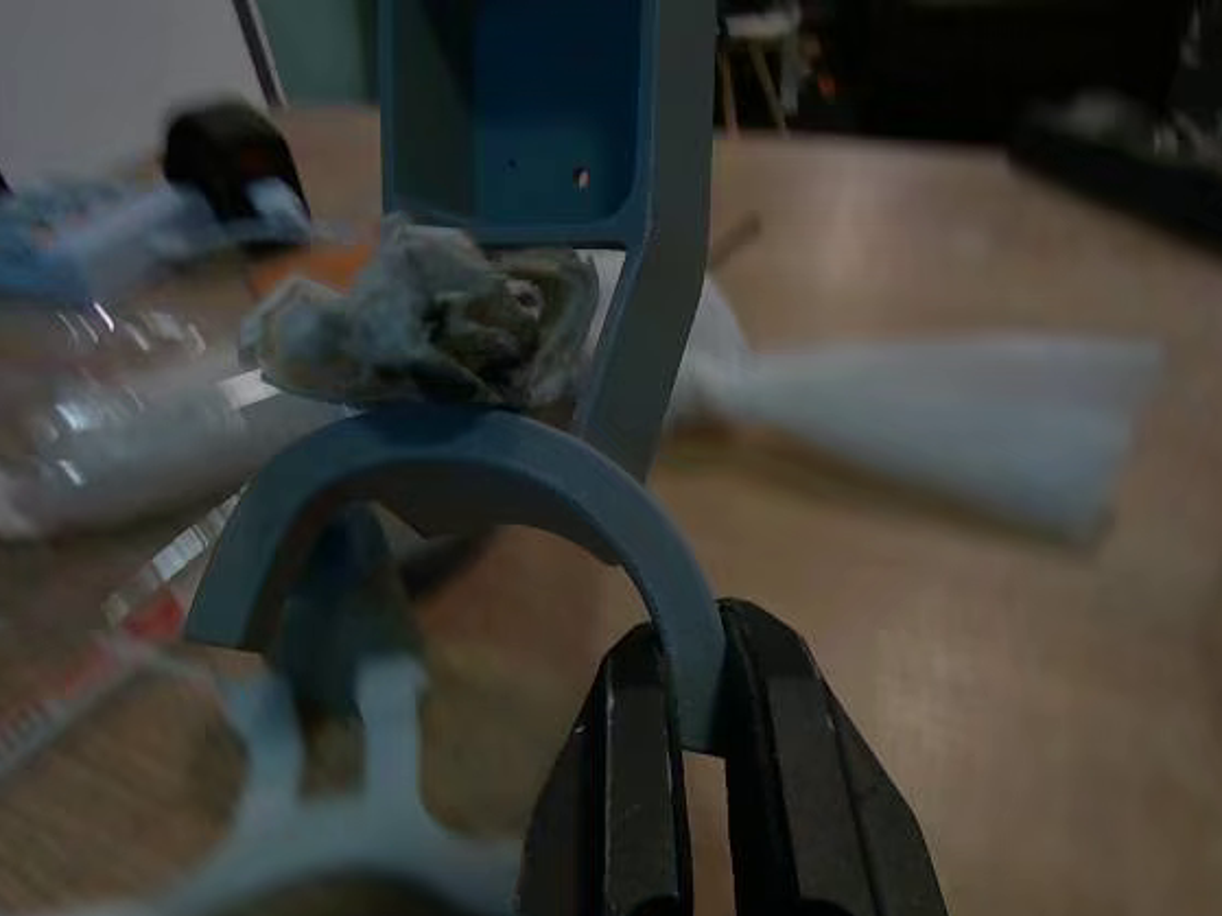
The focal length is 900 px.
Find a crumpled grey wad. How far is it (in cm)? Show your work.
Location: (423, 326)
Opposite edges: (402, 400), (437, 229)
Span in pixels = sqrt((437 - 402)**2 + (400 - 229)**2) = 175 px
Real span ~ 2.0 cm
Distance = focal length * real span / span in pixels = 900 * 2.0 / 175 = 10.3 cm
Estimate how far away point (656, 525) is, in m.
0.101
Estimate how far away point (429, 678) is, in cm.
16.8
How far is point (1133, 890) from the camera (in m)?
0.132
